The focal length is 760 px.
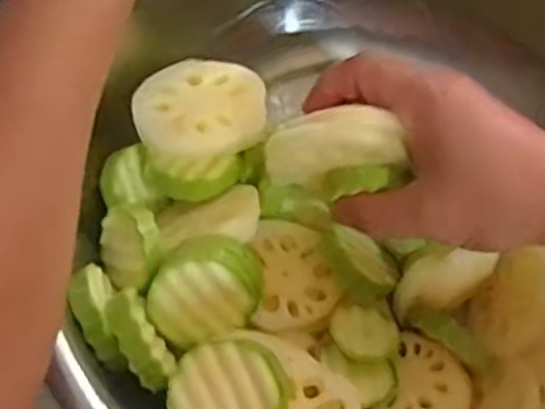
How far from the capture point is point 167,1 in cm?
44.6

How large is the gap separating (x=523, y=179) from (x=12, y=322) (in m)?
0.219

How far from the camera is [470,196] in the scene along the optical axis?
340mm

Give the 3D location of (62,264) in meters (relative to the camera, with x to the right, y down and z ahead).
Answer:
(-0.083, 0.024, 0.303)

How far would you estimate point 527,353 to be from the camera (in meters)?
0.390

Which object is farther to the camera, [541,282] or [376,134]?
[541,282]

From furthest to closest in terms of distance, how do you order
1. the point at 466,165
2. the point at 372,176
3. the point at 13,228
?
the point at 372,176 > the point at 466,165 > the point at 13,228

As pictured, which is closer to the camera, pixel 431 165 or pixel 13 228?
pixel 13 228

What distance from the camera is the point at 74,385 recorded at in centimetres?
32.7

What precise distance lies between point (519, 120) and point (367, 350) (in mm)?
137

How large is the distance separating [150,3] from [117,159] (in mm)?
93

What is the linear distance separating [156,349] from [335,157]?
0.412ft

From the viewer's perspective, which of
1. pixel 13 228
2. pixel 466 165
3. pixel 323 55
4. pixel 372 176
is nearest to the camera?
pixel 13 228

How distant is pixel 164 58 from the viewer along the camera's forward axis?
45.4cm

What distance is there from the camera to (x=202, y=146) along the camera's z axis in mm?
405

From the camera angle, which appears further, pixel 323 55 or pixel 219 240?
pixel 323 55

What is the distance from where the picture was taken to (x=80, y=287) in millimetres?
356

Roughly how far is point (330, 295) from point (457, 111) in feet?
0.438

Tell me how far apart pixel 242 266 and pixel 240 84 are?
11.1 cm

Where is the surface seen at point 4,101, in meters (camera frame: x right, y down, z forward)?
(-0.095, -0.036, 0.274)

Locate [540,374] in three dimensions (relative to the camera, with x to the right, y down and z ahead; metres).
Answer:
(0.134, 0.085, 0.376)

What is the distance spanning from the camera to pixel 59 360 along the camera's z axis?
0.329 metres

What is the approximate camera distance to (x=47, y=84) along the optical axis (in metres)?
0.288
